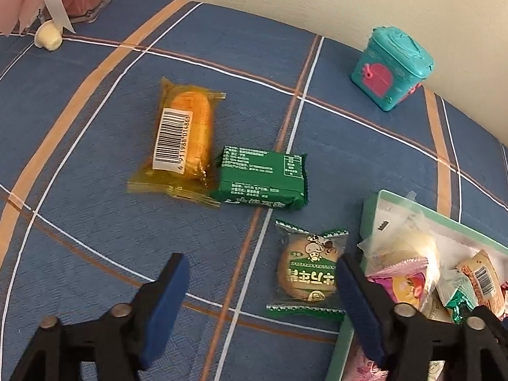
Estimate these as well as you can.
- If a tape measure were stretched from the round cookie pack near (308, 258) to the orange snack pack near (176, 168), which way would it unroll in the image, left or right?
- left
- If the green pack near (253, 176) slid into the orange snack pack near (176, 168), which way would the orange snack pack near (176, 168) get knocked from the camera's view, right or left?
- left
